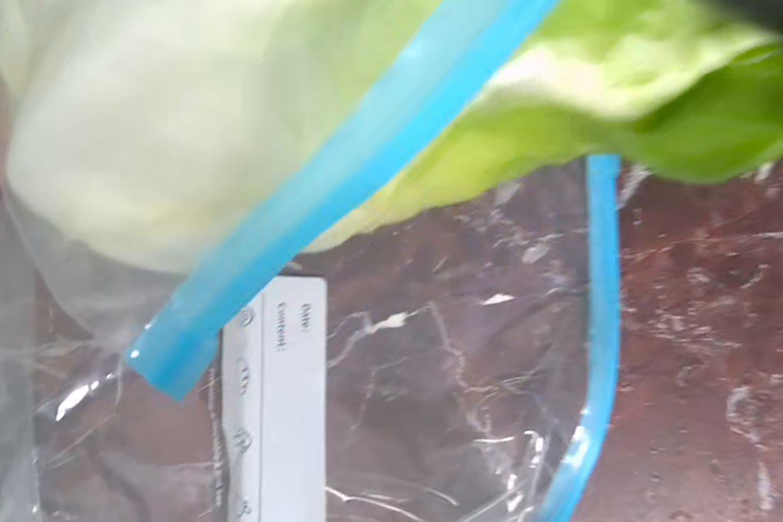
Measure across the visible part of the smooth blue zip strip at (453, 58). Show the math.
True size: about 1.2 cm
Opposite edges: (421, 28), (483, 85)
Size in the image = sqrt((483 - 421)^2 + (85 - 28)^2) = 84 px
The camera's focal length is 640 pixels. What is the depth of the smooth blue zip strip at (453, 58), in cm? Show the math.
Depth = focal length * true size / size in the image = 640 * 1.2 / 84 = 9.1 cm
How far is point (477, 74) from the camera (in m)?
0.092
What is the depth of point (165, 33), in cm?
11.0
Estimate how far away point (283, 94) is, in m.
0.109
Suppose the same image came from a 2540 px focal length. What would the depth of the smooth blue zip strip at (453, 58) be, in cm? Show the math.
Depth = focal length * true size / size in the image = 2540 * 1.2 / 84 = 36.3 cm
